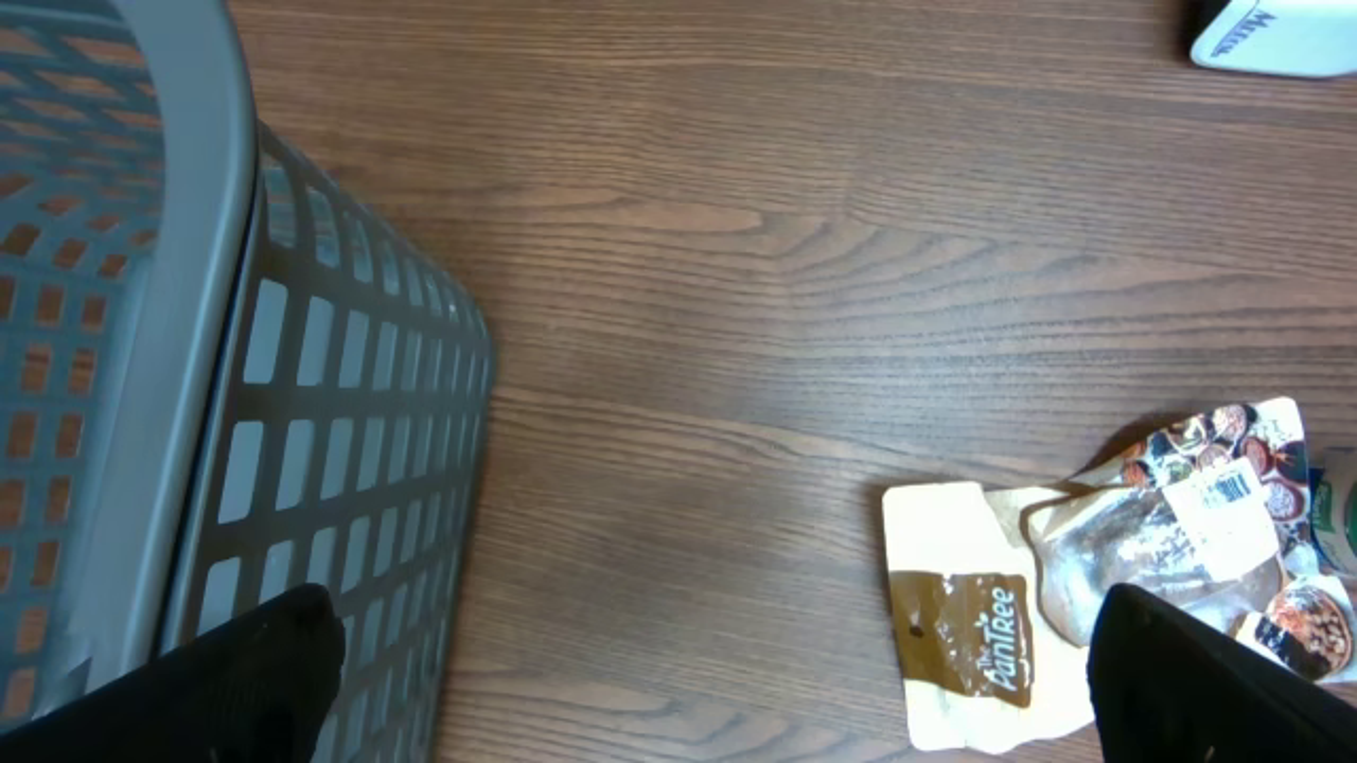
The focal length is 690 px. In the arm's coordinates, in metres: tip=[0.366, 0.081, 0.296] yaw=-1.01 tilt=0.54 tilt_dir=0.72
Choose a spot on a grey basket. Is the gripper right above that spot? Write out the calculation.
Grey basket: pixel (247, 374)
Going straight down, the gripper lands at: (729, 483)
Gap right in the picture ≈ -0.111 m
Gap up in the picture ≈ 0.040 m
Picture right, in the arm's axes = (cos(yaw), sin(yaw)) = (cos(-1.01), sin(-1.01)) = (0.532, -0.847)
Picture up, in the arm's axes = (-sin(yaw), cos(yaw)) = (0.847, 0.532)
Move = gap right * picture right + gap up * picture up = -0.111 * (0.532, -0.847) + 0.040 * (0.847, 0.532) = (-0.025, 0.115) m
Goal = tip + move = (0.366, 0.081) + (-0.025, 0.115) = (0.341, 0.196) m
Distance to move = sqrt((-0.025)^2 + 0.115^2) = 0.118 m
Lined up (within 0.02 m)? 0.118 >= 0.02, so no
